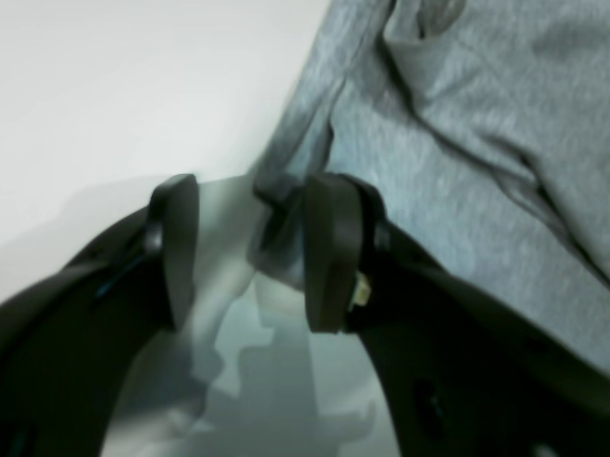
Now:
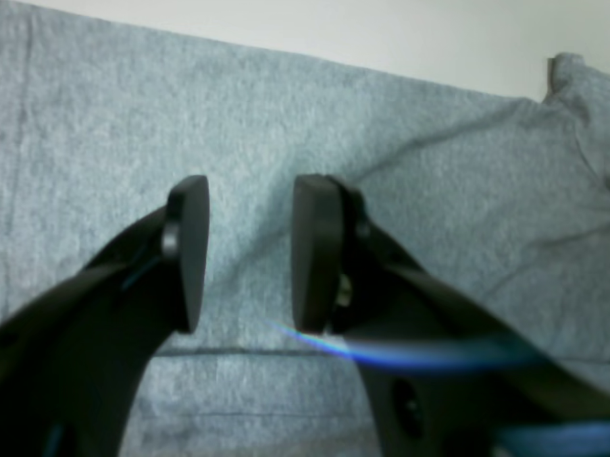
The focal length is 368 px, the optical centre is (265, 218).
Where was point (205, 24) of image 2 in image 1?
out of view
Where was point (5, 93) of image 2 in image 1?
out of view
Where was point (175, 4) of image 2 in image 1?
out of view
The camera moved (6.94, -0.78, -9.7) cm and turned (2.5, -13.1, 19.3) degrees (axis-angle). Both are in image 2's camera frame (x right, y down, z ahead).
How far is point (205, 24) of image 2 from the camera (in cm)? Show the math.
Same point in image 1: out of view, so can't triangulate
Depth ≈ 22.0 cm
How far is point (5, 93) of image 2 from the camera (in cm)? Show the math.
Same point in image 1: out of view, so can't triangulate
Depth ≈ 18.9 cm
